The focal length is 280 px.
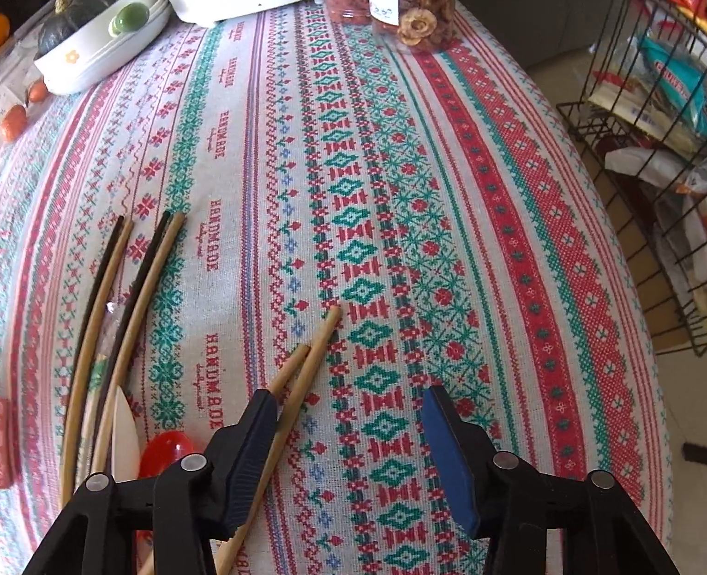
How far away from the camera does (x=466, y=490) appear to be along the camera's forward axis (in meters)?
0.066

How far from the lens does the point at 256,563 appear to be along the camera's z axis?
101 mm

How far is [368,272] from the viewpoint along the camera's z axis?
0.140 meters

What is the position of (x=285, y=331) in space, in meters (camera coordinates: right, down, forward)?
(-0.027, 0.018, 0.135)

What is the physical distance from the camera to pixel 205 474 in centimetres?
6.7

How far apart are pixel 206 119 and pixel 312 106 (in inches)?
2.78

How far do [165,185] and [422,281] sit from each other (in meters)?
0.152

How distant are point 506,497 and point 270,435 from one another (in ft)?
0.239

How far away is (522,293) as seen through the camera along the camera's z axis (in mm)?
129

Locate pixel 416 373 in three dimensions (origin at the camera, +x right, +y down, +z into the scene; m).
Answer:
(0.024, 0.032, 0.124)

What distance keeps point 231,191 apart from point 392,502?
0.160 metres

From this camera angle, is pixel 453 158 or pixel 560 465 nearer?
pixel 560 465

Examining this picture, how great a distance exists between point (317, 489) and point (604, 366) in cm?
12.6

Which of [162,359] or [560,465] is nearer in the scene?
[560,465]

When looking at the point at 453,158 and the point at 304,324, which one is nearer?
the point at 304,324

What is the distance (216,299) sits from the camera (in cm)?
14.3

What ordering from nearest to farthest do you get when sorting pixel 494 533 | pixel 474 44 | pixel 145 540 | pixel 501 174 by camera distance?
pixel 494 533 → pixel 145 540 → pixel 501 174 → pixel 474 44

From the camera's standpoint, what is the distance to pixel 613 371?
0.109m

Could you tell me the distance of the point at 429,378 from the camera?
0.404ft

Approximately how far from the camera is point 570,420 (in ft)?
0.350

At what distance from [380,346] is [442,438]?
4.8cm

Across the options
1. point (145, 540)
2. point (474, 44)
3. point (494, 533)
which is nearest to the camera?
point (494, 533)

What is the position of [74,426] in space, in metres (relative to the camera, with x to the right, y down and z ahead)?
(-0.144, 0.069, 0.121)
